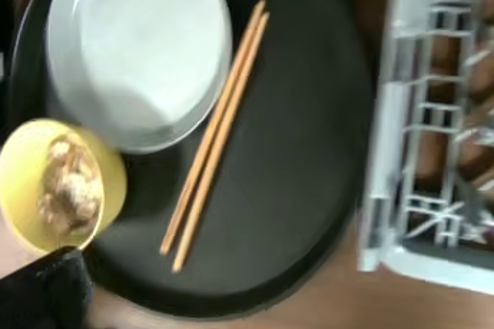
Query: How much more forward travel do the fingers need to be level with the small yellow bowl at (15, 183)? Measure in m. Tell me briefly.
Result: Roughly 0.288 m ahead of the tips.
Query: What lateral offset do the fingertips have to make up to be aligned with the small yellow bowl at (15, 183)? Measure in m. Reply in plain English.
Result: For the small yellow bowl at (15, 183): 0.276 m to the left.
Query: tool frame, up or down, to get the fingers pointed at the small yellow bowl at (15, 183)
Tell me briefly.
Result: The gripper should go down.
